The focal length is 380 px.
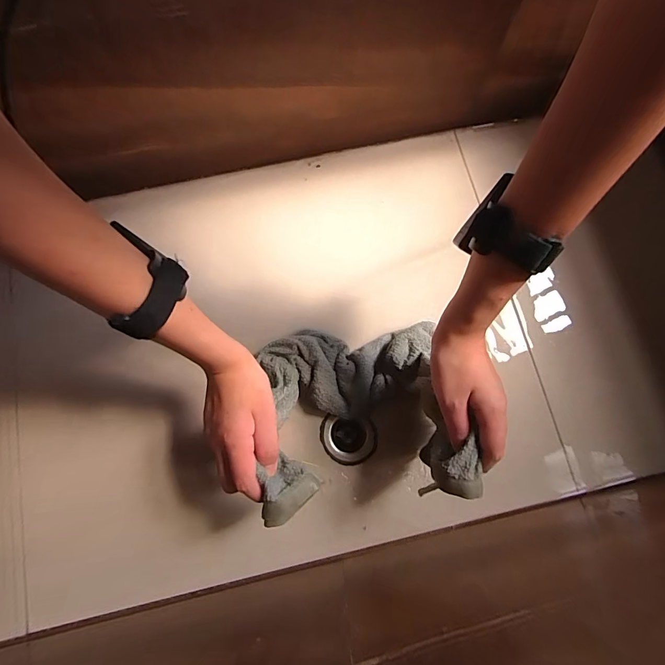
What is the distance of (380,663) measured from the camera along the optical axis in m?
0.23

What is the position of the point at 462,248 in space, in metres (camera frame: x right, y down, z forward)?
(0.113, -0.073, 0.327)

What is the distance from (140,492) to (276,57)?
0.47 metres

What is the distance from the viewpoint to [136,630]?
387 millimetres

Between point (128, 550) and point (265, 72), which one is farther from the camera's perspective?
point (128, 550)

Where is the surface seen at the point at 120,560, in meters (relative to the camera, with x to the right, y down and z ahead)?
(-0.230, 0.247, 0.411)

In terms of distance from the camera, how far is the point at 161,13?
0.30 metres

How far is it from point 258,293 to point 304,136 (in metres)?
0.20

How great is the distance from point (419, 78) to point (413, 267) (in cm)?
20.7

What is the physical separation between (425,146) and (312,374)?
344mm

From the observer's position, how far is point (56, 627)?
39.2 centimetres

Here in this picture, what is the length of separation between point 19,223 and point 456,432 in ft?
1.06

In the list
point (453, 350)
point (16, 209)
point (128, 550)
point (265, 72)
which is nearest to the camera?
point (16, 209)

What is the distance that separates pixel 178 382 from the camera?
0.44 metres

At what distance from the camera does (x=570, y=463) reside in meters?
0.42

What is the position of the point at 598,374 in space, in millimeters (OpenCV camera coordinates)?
(315, 49, 448)

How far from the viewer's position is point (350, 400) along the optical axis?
415 mm

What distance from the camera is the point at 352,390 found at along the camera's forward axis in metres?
0.42

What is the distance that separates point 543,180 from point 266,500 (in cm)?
30.9

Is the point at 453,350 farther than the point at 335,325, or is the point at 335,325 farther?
the point at 335,325

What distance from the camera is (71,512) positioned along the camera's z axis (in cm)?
41.7

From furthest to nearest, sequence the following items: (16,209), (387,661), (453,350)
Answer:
1. (453,350)
2. (387,661)
3. (16,209)
